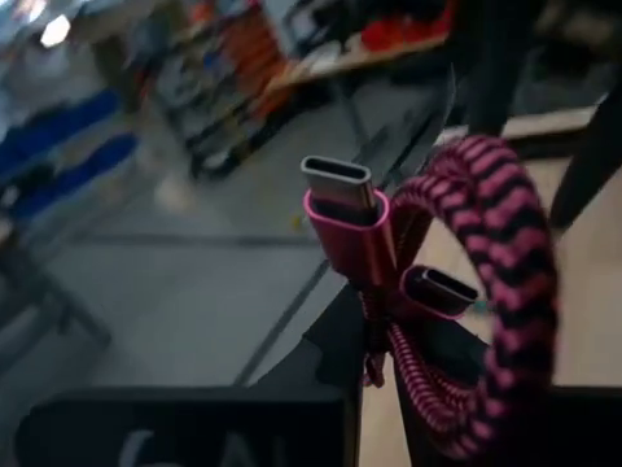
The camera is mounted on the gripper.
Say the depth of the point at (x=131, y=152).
391.2 cm
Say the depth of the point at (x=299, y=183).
332.3 cm
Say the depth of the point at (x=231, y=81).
437.5 cm
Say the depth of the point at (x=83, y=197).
372.0 cm
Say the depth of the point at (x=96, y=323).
271.1 cm
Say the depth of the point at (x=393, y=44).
225.6 cm
